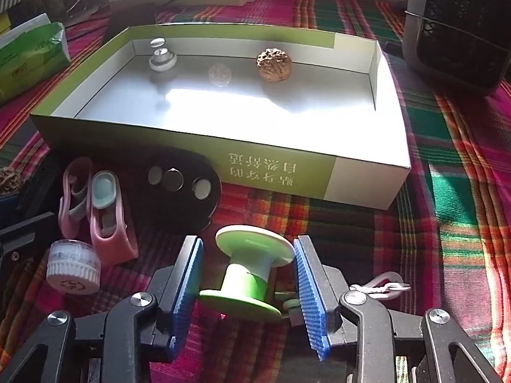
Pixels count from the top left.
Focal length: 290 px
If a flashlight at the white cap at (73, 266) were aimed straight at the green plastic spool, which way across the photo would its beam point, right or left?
Right.
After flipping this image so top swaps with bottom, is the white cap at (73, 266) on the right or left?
Left.
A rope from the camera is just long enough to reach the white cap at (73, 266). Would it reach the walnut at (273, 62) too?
No.
